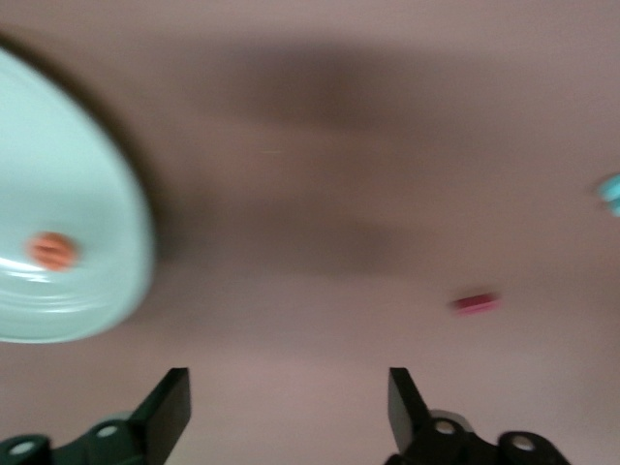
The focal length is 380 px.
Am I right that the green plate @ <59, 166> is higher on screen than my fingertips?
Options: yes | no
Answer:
yes
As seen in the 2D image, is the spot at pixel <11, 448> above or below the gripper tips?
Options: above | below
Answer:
below
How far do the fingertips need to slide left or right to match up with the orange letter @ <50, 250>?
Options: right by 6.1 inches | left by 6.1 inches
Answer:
left by 6.1 inches
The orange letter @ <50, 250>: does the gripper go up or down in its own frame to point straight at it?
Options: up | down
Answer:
up
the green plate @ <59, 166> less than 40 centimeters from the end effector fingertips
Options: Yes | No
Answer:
Yes
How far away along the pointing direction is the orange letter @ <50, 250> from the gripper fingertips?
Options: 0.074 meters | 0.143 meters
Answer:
0.074 meters
